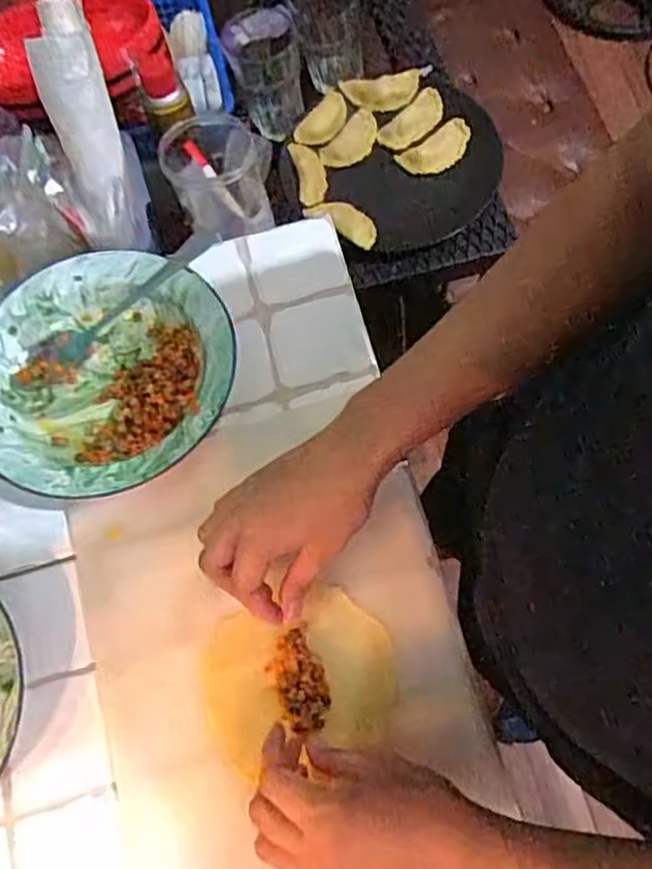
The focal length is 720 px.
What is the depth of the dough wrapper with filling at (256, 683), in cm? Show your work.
Endpoints: (206, 713), (394, 648)
Real span: about 14.0 cm
Apparent span = sqrt((394 - 206)^2 + (713 - 648)^2) = 199 px
Depth = focal length * real span / apparent span = 720 * 14.0 / 199 = 50.7 cm
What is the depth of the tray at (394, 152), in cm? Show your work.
Endpoints: (287, 156), (504, 156)
Real span: about 26.4 cm
Apparent span = 504 - 287 = 217 px
Depth = focal length * real span / apparent span = 720 * 26.4 / 217 = 87.6 cm
